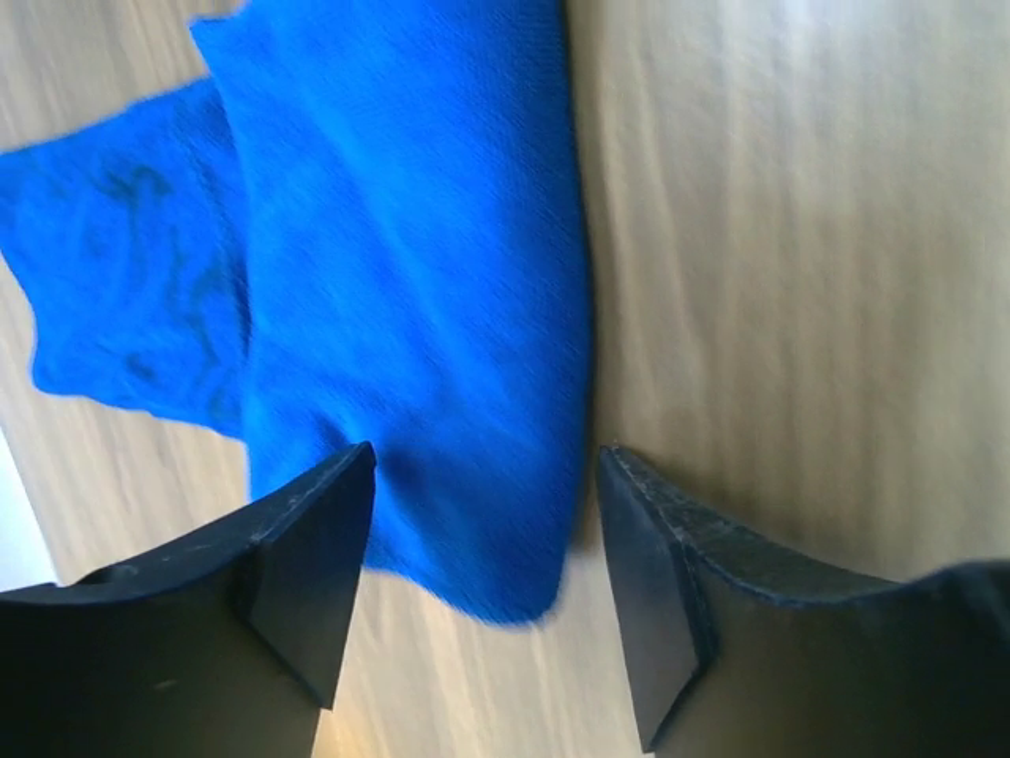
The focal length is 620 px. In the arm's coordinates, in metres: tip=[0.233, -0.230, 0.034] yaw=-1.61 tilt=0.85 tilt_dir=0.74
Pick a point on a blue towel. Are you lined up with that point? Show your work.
Blue towel: at (387, 288)
Spot straight below the gripper: (485, 455)
Offset right in the image ≈ -0.029 m
Offset up in the image ≈ 0.038 m
Image right, in the arm's axes = (cos(yaw), sin(yaw)) = (cos(-1.61), sin(-1.61)) = (-0.039, -0.999)
Image up, in the arm's axes = (-sin(yaw), cos(yaw)) = (0.999, -0.039)
Move = offset right · image right + offset up · image up = -0.029 · (-0.039, -0.999) + 0.038 · (0.999, -0.039) = (0.039, 0.027) m
New position = tip + move = (0.233, -0.230) + (0.039, 0.027) = (0.272, -0.203) m
Length of the move = √(0.039² + 0.027²) = 0.047 m
Lined up (within 0.02 m)? 0.047 ≥ 0.02, so no
